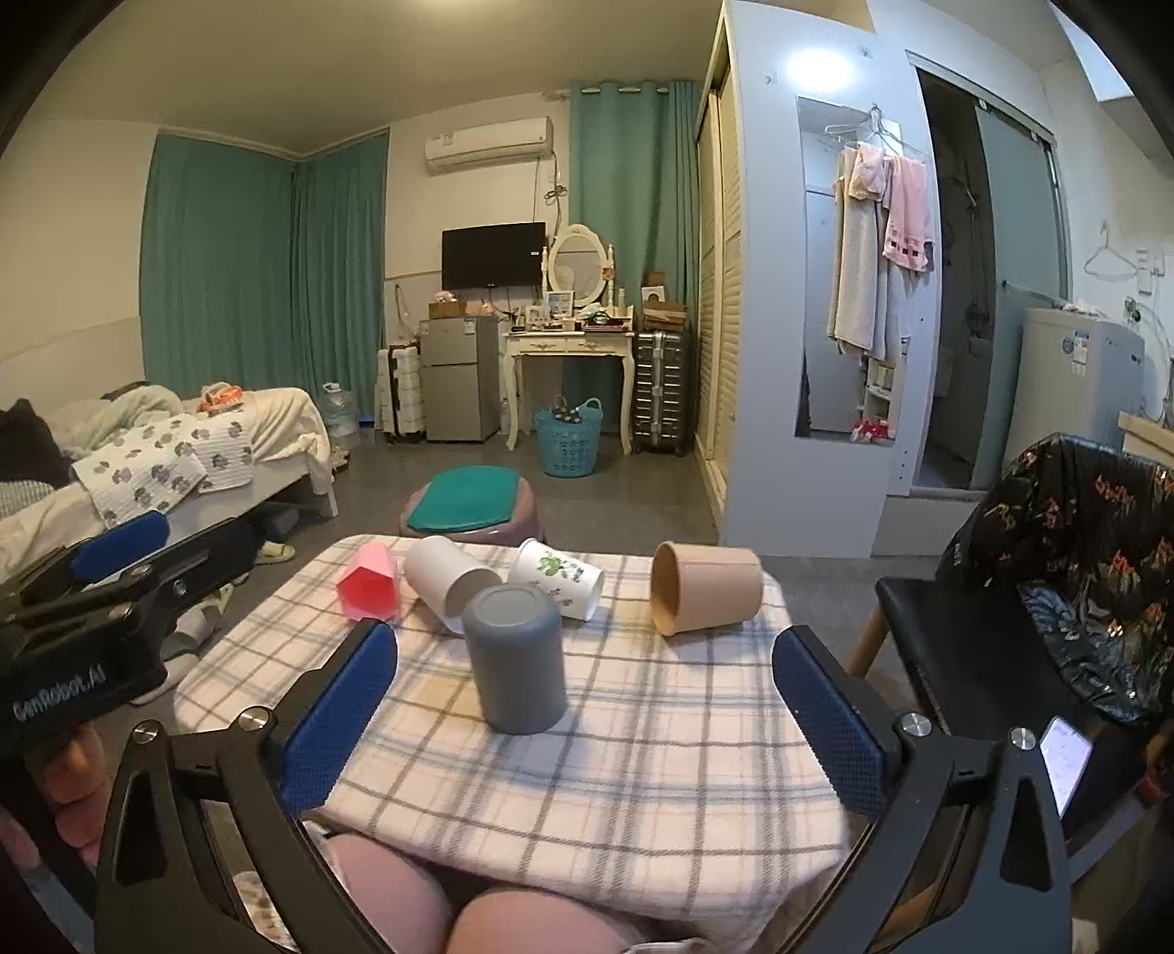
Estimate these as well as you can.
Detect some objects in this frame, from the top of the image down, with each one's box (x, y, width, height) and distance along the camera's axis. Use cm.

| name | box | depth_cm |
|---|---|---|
| gray mini fridge | [420, 316, 80, 125] | 271.4 |
| black suitcase | [633, 331, 57, 124] | 255.9 |
| white dressing table | [503, 331, 132, 124] | 252.6 |
| blue laundry basket | [534, 398, 68, 80] | 224.2 |
| teal stool | [400, 466, 144, 80] | 82.4 |
| white cup | [404, 536, 98, 99] | 41.1 |
| white cup | [508, 538, 96, 83] | 42.1 |
| pink cup | [336, 541, 63, 81] | 41.3 |
| brown paper cup | [649, 542, 113, 94] | 38.1 |
| gray cup | [462, 583, 105, 152] | 27.9 |

